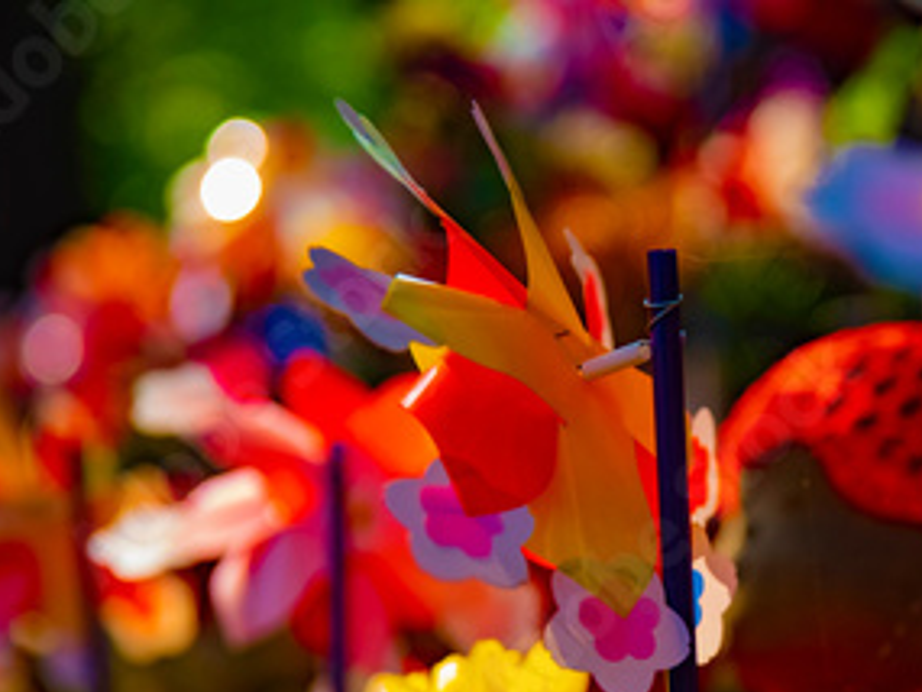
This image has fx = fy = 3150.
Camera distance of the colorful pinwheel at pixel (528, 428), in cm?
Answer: About 96.2 cm from the camera.
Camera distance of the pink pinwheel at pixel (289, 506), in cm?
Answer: About 125.4 cm from the camera.
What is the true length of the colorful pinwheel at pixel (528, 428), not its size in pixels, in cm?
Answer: Best guess, 19.8 cm.
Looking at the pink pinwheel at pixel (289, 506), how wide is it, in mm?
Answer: It's about 158 mm across.
